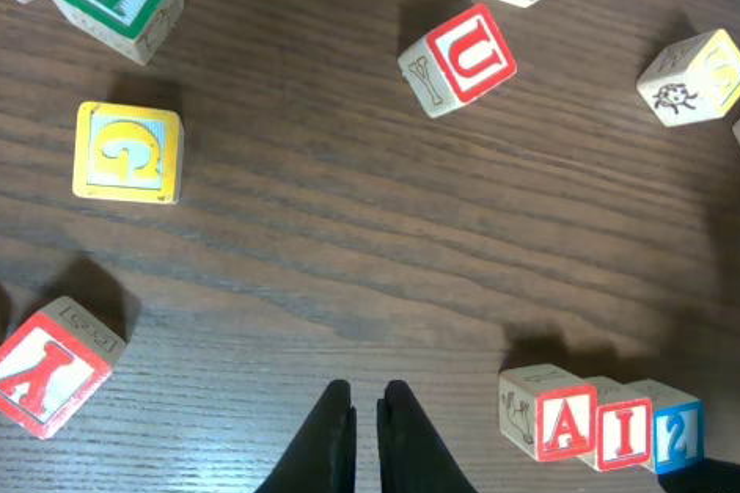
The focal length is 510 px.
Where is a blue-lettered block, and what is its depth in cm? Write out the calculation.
Position in the image: (677, 409)
Endpoints: (662, 384), (680, 468)
Size in the image = √((680 − 662)² + (468 − 384)²) = 86 px
Real size ≈ 3.8 cm
Distance = focal length × real size ÷ size in the image = 510 × 3.8 ÷ 86 = 22.5 cm
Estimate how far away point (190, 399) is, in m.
0.200
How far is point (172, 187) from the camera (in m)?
0.166
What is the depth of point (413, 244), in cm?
22.3
